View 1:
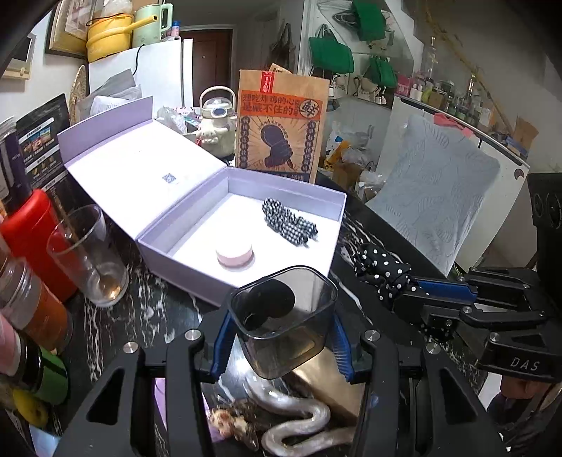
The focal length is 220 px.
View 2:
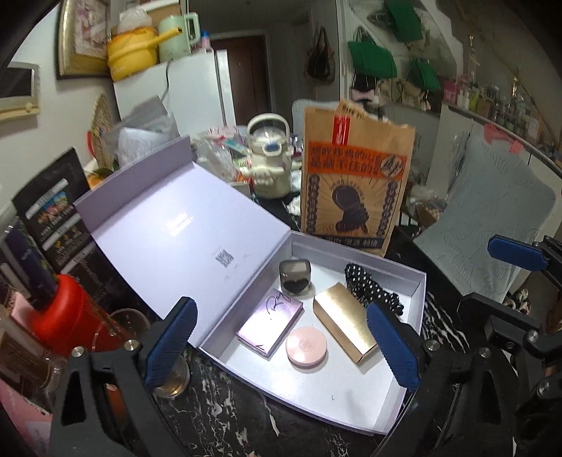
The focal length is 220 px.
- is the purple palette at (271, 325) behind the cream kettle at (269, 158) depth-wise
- no
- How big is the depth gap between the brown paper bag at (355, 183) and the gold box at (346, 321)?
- 4.3cm
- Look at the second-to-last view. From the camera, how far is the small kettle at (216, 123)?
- 46.3cm
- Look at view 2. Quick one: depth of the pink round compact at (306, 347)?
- 23.1cm
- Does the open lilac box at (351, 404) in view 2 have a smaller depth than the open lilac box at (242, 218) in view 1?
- yes
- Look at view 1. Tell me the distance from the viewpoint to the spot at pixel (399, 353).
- 6.8cm
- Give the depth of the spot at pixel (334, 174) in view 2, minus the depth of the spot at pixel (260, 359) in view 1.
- 19.4cm
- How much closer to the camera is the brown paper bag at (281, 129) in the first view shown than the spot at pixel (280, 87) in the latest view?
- 244.0cm
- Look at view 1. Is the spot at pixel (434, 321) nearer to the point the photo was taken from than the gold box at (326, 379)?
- yes
